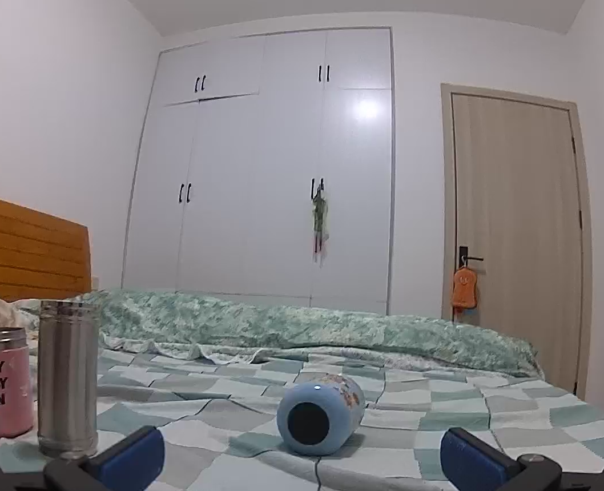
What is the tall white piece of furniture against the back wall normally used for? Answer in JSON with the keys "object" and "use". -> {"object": "wardrobe", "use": "storing clothes and other belongings"}
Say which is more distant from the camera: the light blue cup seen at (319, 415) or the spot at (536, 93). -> It would be the spot at (536, 93).
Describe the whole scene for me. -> A light blue container lies on its side on a checked sheet in green, grey and white, with a silver metal cylinder and a pink container with black lettering standing to the left. Behind them is a rumpled green and white cover, and beyond it a tall white wardrobe and a closed wooden door with an orange item hanging from its handle. Two dark blue gripper fingers show at the bottom of the picture.
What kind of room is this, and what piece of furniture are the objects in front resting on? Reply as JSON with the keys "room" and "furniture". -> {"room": "bedroom", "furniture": "bed"}
